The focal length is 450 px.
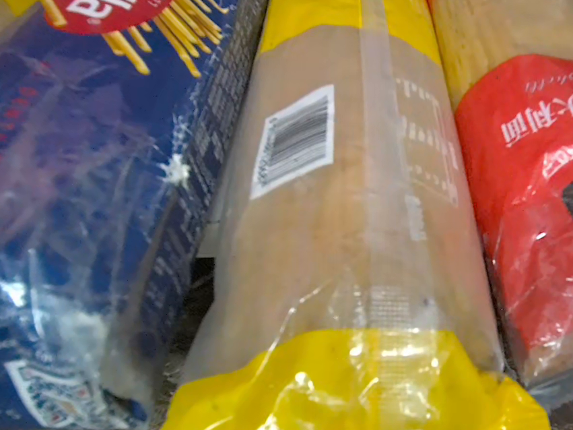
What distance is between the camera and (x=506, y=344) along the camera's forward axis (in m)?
0.112

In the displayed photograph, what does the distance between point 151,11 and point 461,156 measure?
11.3 centimetres

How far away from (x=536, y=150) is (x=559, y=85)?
0.097 ft

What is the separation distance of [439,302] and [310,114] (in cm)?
7.1

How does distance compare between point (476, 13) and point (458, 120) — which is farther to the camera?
point (476, 13)

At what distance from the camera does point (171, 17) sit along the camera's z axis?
0.179 m

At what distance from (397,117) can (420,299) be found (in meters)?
0.064

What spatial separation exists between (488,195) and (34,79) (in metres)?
0.126

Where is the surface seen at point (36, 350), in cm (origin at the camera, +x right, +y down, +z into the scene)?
(-4.5, 2.5, 10.0)

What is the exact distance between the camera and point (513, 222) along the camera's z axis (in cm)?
12.2

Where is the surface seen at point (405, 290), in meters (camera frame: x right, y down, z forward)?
(0.024, 0.014, 0.088)

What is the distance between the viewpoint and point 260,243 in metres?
0.113

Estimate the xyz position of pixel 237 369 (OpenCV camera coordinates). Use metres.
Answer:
(-0.009, 0.030, 0.095)

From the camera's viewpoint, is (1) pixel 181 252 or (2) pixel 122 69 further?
(2) pixel 122 69

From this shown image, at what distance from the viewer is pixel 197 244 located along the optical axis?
0.436 ft

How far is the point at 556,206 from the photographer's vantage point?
4.57 inches

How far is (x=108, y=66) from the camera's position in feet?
0.492

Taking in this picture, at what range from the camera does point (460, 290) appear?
0.311 feet

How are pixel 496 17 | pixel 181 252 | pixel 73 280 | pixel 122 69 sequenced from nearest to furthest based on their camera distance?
pixel 73 280 → pixel 181 252 → pixel 122 69 → pixel 496 17

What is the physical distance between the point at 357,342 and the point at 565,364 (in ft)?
0.201

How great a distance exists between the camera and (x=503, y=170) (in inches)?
5.25

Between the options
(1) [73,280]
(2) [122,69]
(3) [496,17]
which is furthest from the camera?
(3) [496,17]

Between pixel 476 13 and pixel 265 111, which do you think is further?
pixel 476 13
